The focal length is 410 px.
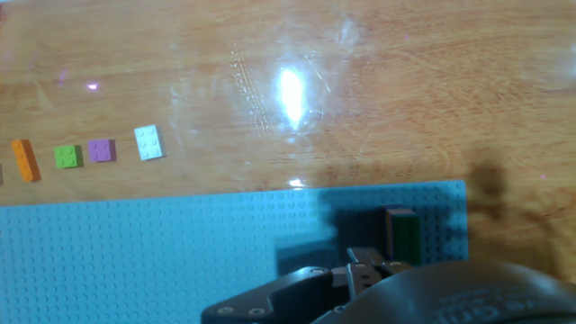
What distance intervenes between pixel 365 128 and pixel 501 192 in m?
0.113

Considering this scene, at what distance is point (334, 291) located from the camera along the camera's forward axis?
13.5cm

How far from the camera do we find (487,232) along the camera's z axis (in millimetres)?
311

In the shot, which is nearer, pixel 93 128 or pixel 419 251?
pixel 419 251

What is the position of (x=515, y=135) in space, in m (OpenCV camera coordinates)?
(0.166, -0.021, 0.307)

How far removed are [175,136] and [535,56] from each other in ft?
0.912

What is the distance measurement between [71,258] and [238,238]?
0.132 metres

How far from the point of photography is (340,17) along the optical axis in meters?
0.307

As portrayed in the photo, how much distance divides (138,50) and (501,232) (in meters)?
0.310

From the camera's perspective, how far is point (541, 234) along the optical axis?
0.310m

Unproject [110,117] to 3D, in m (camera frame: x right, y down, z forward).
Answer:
(-0.142, -0.036, 0.316)

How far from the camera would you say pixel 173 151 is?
0.316 meters

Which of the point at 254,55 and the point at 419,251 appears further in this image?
the point at 254,55

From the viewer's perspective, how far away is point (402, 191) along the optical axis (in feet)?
1.013

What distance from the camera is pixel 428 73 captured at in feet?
1.007

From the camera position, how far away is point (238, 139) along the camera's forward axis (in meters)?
0.314

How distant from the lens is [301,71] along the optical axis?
1.016 ft

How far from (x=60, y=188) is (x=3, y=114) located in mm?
73

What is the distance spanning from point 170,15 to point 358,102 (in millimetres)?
157

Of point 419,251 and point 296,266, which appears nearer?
point 419,251

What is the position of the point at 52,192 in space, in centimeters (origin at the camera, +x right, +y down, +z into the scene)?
(-18.9, 2.2, 32.0)
